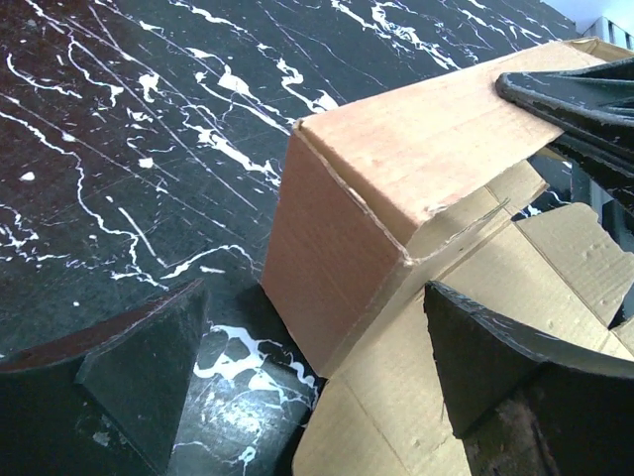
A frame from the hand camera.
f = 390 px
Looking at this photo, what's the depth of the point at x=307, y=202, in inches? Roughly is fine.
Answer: Approximately 5in
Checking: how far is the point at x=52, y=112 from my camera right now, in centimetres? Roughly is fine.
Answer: Approximately 19cm
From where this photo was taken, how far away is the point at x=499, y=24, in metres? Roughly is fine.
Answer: Approximately 0.41m
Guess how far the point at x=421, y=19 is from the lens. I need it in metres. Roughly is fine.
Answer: Approximately 0.35m
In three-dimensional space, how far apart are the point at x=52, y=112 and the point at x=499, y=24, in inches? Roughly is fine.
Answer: Approximately 17in
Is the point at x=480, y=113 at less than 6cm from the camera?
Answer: No
